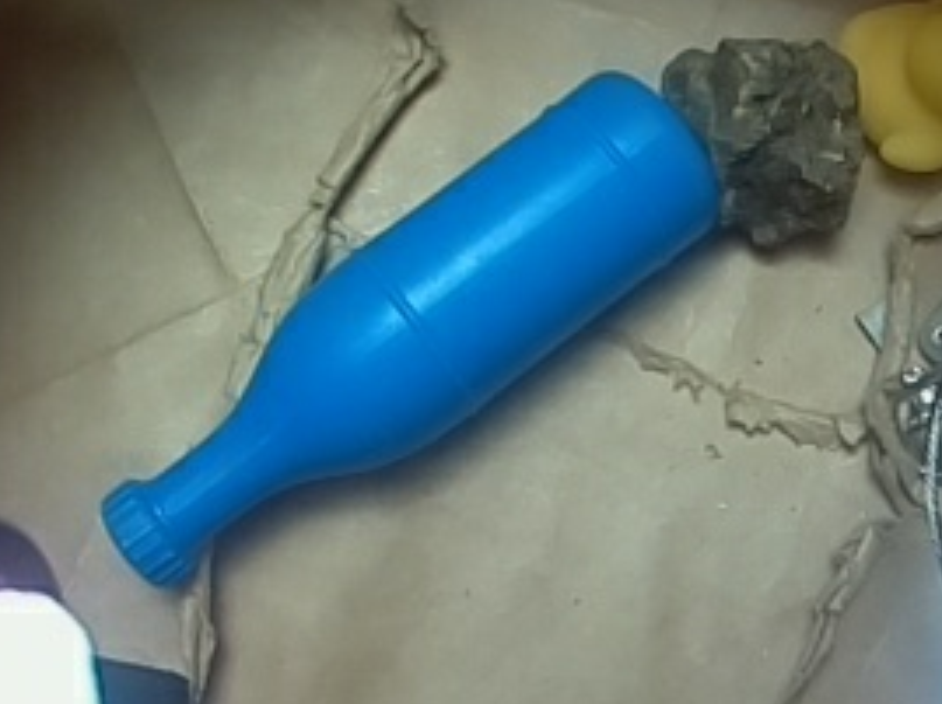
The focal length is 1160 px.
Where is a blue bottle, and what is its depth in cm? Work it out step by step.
Pixel: (446, 306)
Edges: (124, 555), (685, 125)
Span in pixels = sqrt((685 - 124)^2 + (555 - 125)^2) = 707 px
Actual span: about 10.9 cm
Distance from the camera = focal length * actual span / span in pixels = 1160 * 10.9 / 707 = 17.9 cm
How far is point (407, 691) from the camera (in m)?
0.19
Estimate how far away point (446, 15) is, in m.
0.22
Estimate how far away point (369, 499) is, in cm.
19.6
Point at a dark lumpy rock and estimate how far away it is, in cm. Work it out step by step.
Pixel: (768, 103)
Edges: (712, 153), (857, 113)
Span in pixels = sqrt((857 - 712)^2 + (153 - 113)^2) = 150 px
Actual span: about 2.6 cm
Distance from the camera = focal length * actual span / span in pixels = 1160 * 2.6 / 150 = 20.1 cm
